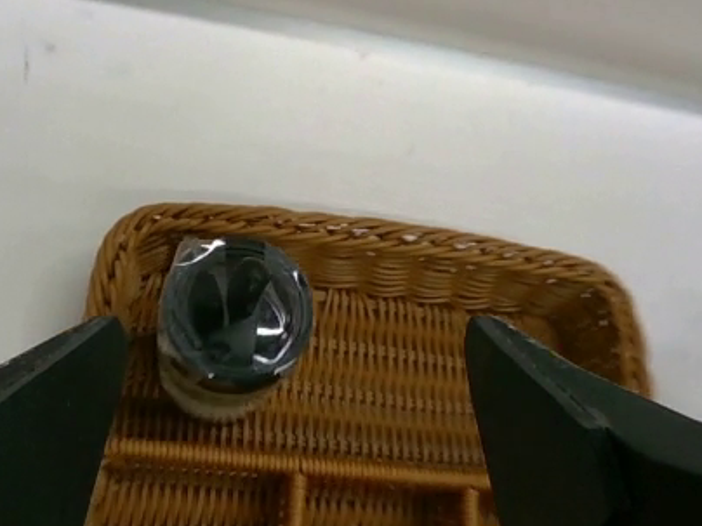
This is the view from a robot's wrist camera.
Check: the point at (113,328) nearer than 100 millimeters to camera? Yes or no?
No

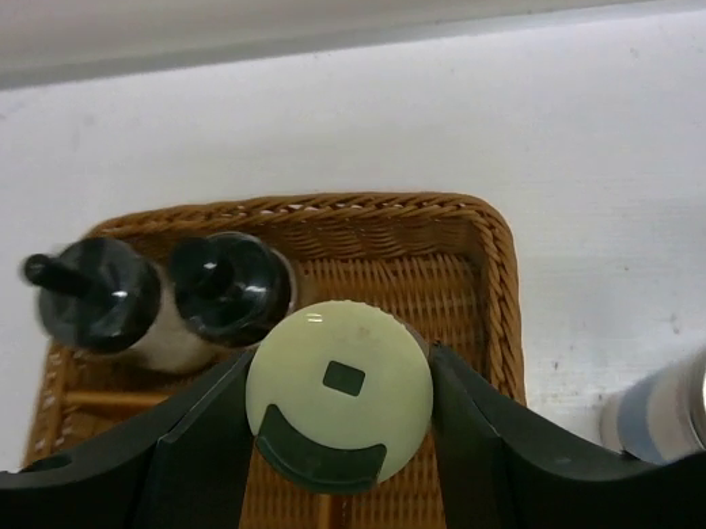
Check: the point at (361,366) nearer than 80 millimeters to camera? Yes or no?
No

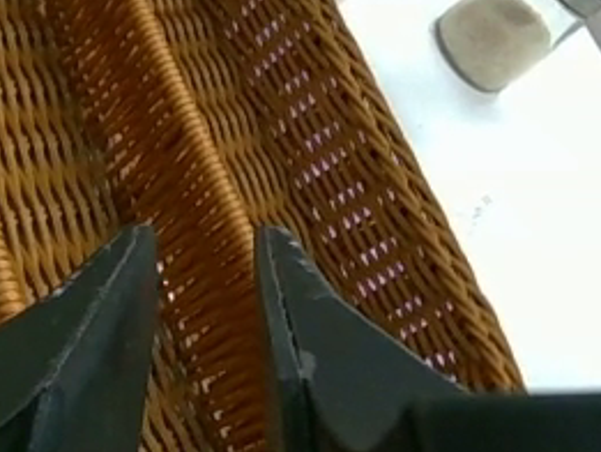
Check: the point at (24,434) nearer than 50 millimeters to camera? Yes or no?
No

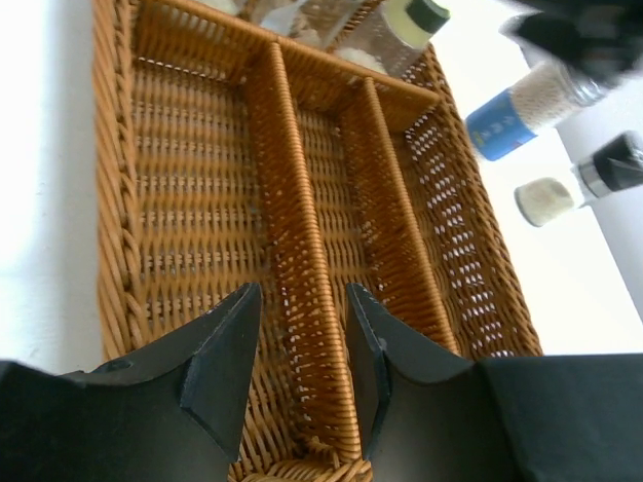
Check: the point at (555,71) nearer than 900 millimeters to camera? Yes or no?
Yes

